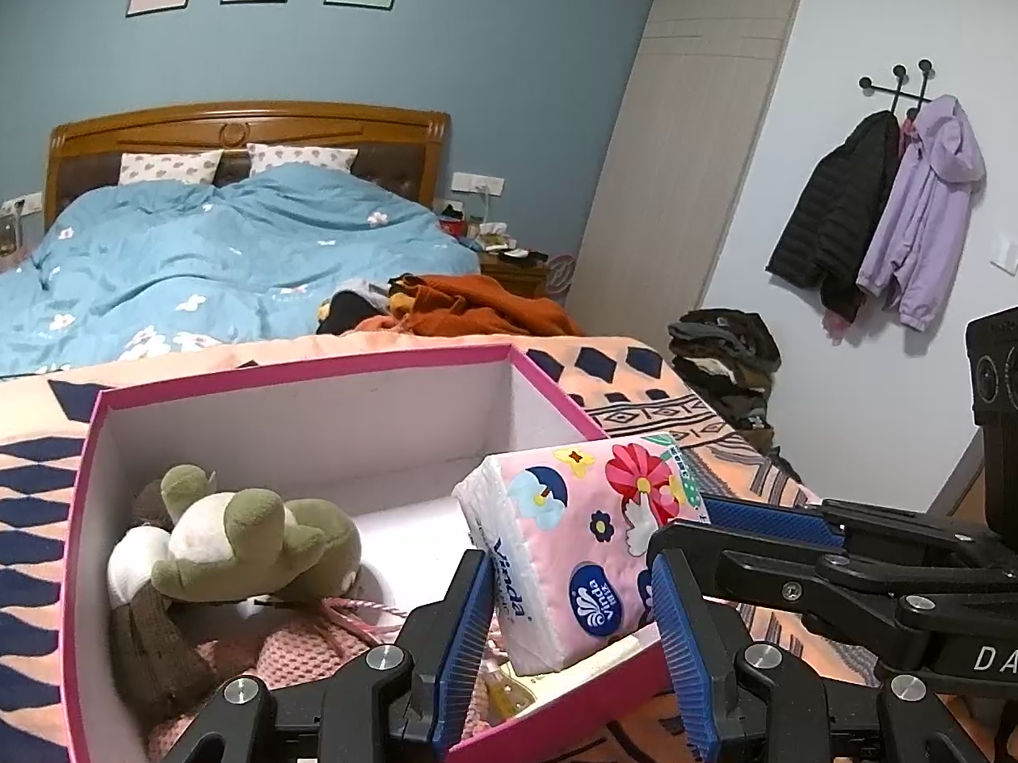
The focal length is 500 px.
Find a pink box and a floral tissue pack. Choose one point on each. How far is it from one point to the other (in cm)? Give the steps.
Pink box: at (378, 433), depth ≈ 31.9 cm
Floral tissue pack: at (566, 521), depth ≈ 11.7 cm
Gap across the image ≈ 13.3 cm
Depth gap = 31.9 - 11.7 = 20.2 cm
Total distance = sqrt(gap across the image^2 + depth gap^2) = sqrt(13.3^2 + 20.2^2) = 24.2 cm
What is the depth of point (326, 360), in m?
0.269
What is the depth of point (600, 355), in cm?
62.0
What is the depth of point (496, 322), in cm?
69.8
